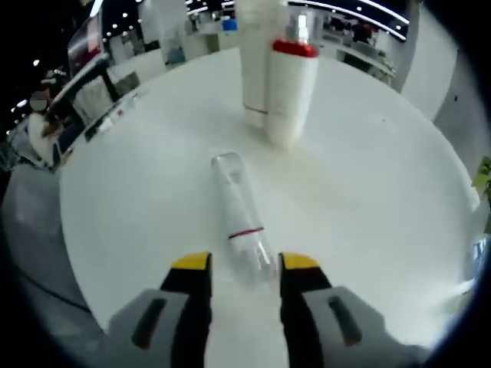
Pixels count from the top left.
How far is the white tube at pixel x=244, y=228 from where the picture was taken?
115 millimetres.

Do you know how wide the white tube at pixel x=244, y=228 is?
27 millimetres.

